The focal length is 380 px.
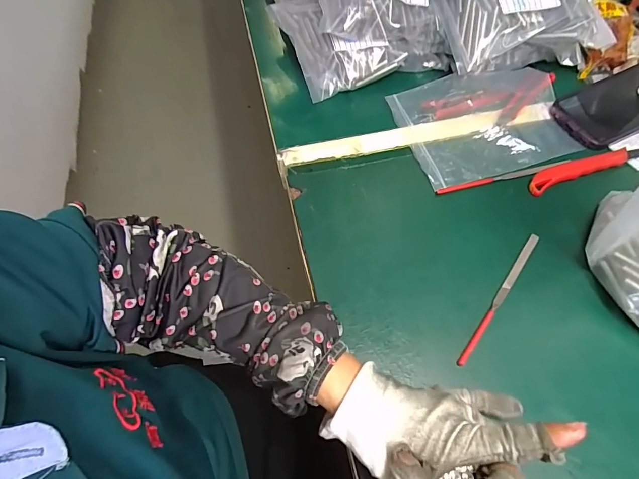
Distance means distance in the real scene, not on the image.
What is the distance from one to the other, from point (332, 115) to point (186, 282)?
0.332 metres

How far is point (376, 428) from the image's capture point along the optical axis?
0.241 metres

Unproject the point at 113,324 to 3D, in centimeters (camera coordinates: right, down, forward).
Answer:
(-14.4, 5.9, 26.7)

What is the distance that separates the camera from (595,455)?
11.13 inches

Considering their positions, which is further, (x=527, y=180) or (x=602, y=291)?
(x=527, y=180)

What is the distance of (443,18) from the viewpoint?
0.485m

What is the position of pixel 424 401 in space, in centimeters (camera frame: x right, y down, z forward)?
(6.9, 10.6, 25.2)

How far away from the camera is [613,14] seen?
1.696 ft

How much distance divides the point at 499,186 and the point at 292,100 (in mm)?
283

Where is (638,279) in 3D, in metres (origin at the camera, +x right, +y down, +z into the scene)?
(0.264, 0.033, 0.318)

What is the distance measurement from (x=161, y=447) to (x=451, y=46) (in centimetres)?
52.7

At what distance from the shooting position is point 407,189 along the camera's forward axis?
0.412m

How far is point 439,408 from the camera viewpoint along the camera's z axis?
0.247 meters

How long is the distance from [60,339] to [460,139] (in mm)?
426

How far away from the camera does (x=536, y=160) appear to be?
429 millimetres

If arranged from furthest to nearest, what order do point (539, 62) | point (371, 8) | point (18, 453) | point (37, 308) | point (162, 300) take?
point (539, 62)
point (371, 8)
point (162, 300)
point (37, 308)
point (18, 453)

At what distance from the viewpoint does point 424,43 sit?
505mm

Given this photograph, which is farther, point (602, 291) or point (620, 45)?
point (620, 45)

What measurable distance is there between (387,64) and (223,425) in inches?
19.22

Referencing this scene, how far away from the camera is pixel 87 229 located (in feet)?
0.872

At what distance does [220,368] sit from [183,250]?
32.9cm

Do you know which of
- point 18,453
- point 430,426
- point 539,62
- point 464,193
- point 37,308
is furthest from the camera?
point 539,62
